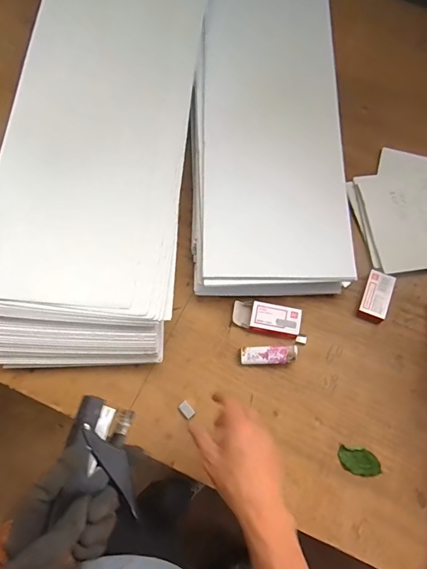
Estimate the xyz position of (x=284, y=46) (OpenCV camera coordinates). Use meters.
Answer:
(0.117, -0.382, 0.679)

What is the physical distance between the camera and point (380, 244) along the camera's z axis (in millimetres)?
588

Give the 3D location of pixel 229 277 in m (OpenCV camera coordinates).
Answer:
(0.023, -0.007, 0.541)

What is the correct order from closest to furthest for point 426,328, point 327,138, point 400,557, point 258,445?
1. point 258,445
2. point 400,557
3. point 426,328
4. point 327,138

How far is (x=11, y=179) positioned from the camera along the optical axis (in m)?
0.57

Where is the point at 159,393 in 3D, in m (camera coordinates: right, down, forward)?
(-0.071, 0.148, 0.512)

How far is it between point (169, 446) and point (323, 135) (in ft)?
1.68

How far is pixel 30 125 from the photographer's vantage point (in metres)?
0.60

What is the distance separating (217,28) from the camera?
2.228 ft

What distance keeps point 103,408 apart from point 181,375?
5.83 inches

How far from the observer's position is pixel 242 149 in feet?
2.06

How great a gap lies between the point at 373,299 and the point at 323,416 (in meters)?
0.18

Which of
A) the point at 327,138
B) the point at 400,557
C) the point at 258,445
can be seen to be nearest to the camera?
the point at 258,445

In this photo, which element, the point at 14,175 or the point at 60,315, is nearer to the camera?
the point at 60,315

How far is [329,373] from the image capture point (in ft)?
1.71

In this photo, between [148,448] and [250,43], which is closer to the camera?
[148,448]

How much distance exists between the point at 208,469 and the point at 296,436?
0.16m

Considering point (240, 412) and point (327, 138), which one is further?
point (327, 138)

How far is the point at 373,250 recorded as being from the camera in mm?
585

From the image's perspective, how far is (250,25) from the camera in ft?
2.26

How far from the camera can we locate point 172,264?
0.52 meters

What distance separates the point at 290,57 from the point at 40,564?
74.2cm

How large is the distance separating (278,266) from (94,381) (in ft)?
0.98
